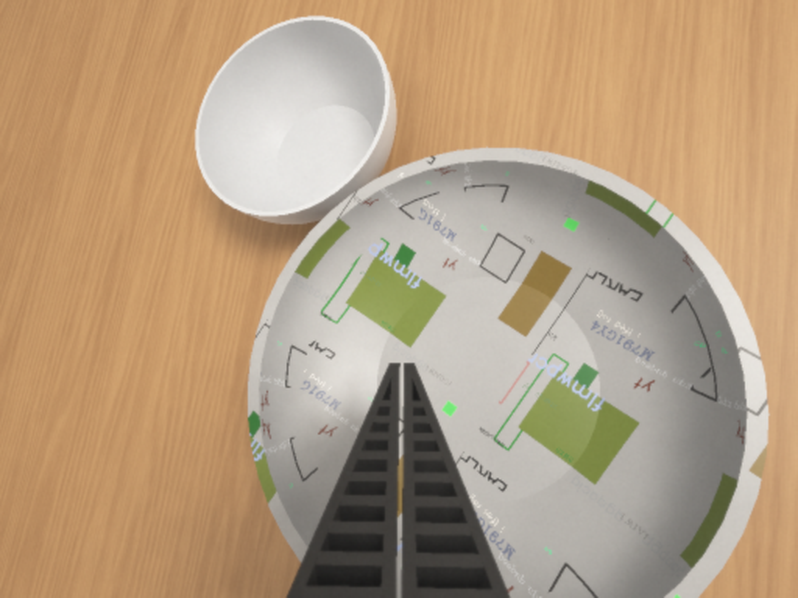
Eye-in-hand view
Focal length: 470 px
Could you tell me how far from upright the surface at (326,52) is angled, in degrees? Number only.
20
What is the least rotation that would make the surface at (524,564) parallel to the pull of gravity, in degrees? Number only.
59
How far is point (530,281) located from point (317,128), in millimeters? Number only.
125
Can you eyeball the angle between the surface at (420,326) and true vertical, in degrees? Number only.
90
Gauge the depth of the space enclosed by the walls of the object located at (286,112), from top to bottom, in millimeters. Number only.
35
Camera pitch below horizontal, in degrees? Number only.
69
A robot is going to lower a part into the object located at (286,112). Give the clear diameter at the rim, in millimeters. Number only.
83
